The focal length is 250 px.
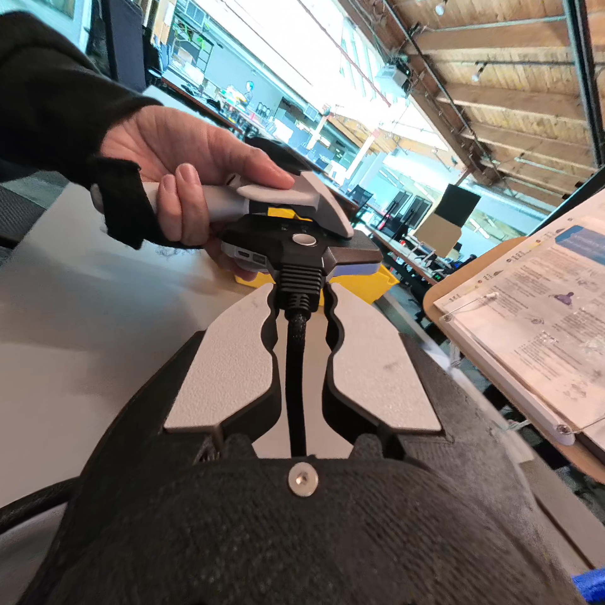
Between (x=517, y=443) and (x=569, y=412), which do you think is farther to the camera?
(x=517, y=443)

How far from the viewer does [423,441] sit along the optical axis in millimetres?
60

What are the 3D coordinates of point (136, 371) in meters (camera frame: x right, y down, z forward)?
(-0.123, 0.051, 0.188)

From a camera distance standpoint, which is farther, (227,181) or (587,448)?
(587,448)

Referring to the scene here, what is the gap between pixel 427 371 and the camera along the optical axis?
0.255ft

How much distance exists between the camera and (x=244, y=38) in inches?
184.71

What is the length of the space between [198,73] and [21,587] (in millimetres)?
6388

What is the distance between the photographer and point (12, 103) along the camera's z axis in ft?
0.490

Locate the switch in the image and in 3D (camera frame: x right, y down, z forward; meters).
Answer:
[262,239], at (-0.024, -0.038, 0.151)

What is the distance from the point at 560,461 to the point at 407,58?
19.687 feet

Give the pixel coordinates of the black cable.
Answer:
[294, 376]

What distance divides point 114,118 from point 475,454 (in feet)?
0.788

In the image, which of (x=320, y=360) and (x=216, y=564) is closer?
(x=216, y=564)

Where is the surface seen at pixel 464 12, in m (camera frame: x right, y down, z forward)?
(2.204, -3.955, 3.458)

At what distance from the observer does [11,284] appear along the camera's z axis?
0.186 meters

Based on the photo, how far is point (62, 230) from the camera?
0.830ft

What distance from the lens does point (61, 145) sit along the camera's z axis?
6.28 inches

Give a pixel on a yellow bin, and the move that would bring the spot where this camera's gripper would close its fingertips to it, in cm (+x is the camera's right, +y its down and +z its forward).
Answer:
(370,285), offset (11.7, -2.2, 29.7)

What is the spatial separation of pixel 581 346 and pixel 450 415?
44.8 centimetres

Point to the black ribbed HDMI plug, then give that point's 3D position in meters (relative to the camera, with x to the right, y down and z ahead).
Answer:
(299,281), at (-0.001, -0.010, 0.127)

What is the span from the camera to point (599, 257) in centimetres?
39.3
